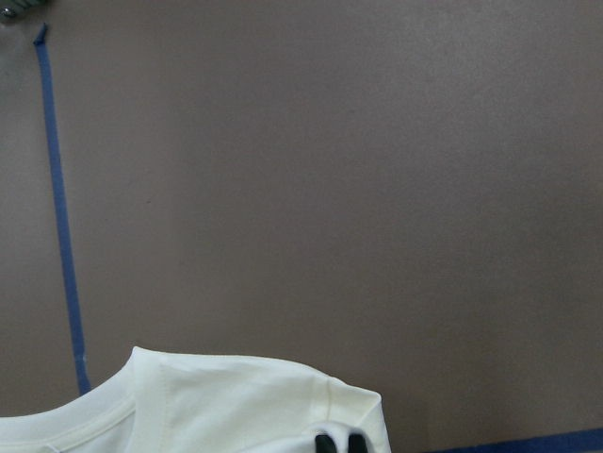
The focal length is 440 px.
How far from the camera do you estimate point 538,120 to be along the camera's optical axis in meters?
0.238

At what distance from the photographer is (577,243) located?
0.738ft

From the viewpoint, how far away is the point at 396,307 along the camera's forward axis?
0.246 metres

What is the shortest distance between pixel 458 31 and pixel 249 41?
0.441 feet

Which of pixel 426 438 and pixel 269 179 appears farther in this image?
pixel 269 179

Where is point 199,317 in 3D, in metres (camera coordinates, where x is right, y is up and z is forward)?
(-0.067, -0.059, 0.280)

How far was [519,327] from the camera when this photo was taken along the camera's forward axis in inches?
8.95

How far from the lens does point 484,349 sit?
0.756 feet

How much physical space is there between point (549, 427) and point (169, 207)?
25.6 cm

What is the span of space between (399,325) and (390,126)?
116 mm

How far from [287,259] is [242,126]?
0.094m

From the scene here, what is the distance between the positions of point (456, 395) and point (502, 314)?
0.162 ft

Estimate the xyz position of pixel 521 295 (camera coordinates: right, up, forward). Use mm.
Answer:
(115, -37, 229)

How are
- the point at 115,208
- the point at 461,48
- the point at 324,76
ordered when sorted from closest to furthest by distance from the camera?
the point at 461,48 → the point at 324,76 → the point at 115,208

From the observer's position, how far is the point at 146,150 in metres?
0.308

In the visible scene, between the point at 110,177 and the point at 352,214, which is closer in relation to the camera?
the point at 352,214

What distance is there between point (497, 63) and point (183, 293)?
0.236 metres

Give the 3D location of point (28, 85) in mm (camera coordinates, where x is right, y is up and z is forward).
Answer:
(-220, 112, 348)

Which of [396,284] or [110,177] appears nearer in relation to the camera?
[396,284]

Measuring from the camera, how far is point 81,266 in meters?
0.312

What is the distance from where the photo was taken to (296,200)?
0.892 feet

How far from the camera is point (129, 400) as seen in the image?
28.0 centimetres

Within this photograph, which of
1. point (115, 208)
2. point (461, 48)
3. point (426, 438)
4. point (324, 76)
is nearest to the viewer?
point (426, 438)
